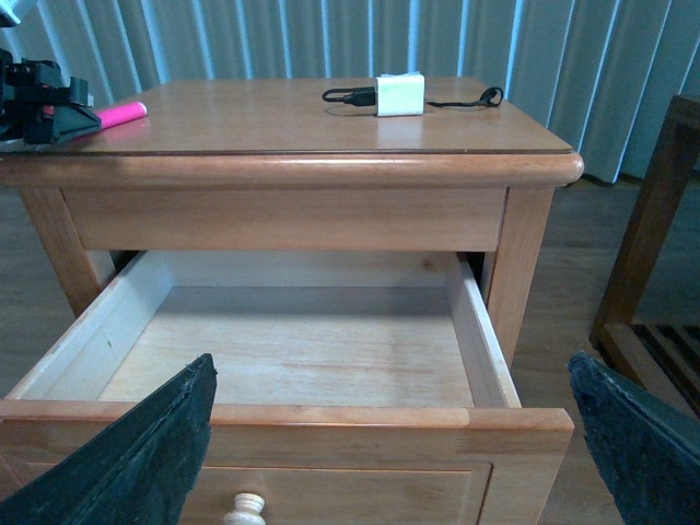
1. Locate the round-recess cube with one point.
I don't see any round-recess cube in this image.
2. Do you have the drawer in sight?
Yes
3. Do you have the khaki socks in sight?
No
